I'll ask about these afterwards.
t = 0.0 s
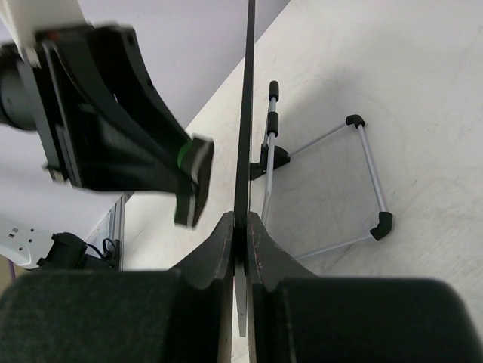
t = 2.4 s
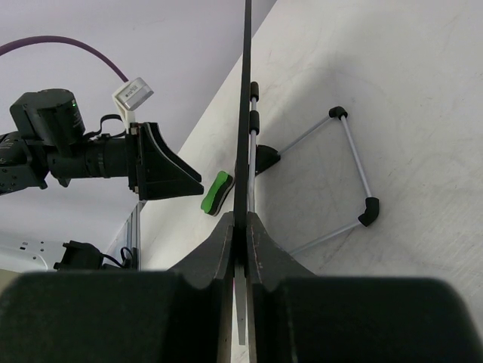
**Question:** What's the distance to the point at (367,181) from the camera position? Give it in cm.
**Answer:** The depth is 27.2 centimeters.

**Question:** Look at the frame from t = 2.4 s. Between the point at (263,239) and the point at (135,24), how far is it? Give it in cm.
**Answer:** Roughly 74.0 centimeters in a straight line.

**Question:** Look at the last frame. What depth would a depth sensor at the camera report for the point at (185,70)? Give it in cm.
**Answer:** I'd say 75.9 centimeters.

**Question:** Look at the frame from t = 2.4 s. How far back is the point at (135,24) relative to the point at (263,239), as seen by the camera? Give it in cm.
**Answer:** by 57.1 centimeters

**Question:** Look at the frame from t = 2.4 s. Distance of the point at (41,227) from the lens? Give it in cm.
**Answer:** 83.4 centimeters, roughly.

